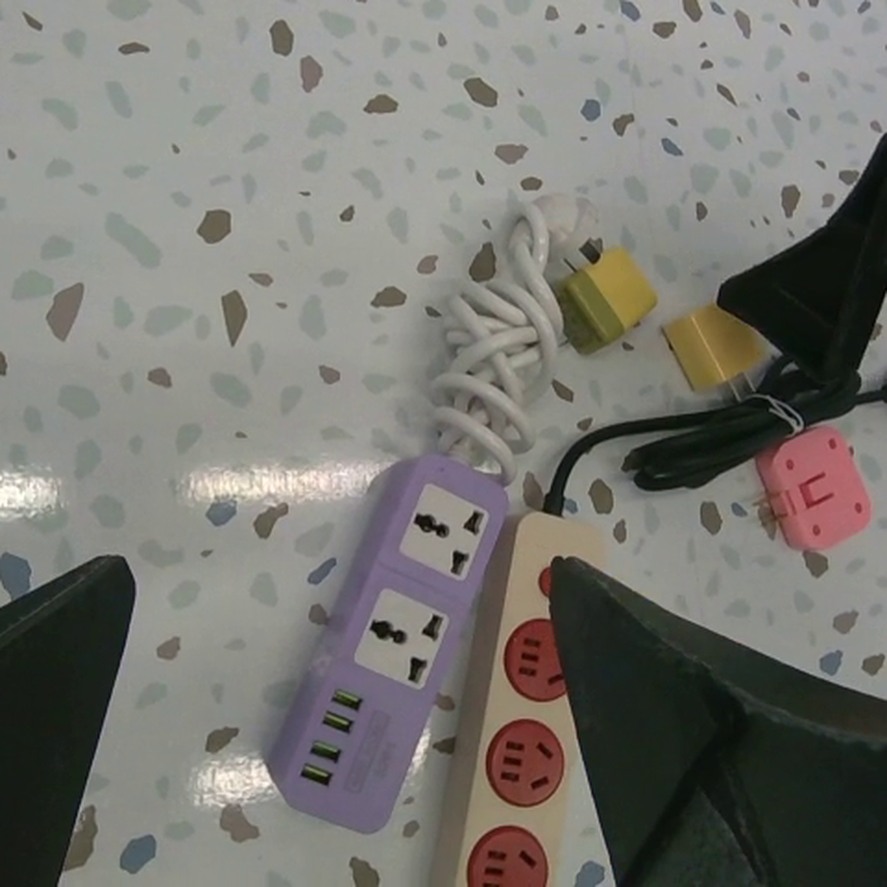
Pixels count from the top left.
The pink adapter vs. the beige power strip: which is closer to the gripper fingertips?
the beige power strip

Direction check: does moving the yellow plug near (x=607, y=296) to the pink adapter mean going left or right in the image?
right

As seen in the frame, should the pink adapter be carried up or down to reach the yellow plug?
up

